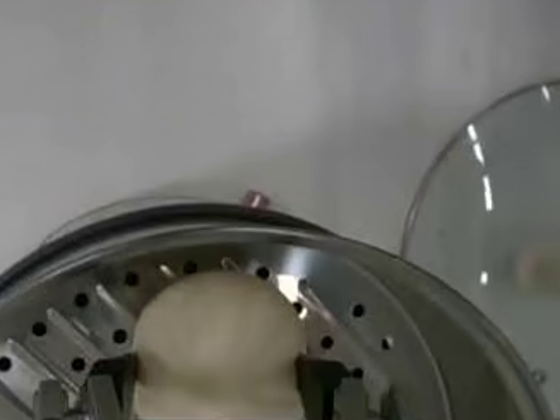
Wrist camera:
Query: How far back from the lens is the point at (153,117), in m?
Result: 0.389 meters
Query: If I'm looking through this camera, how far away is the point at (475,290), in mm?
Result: 479 millimeters
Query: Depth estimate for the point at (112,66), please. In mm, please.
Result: 377 millimeters
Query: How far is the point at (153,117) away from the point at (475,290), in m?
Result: 0.291 meters
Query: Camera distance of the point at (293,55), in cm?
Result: 42.1 centimeters
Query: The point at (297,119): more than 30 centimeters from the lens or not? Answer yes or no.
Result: Yes
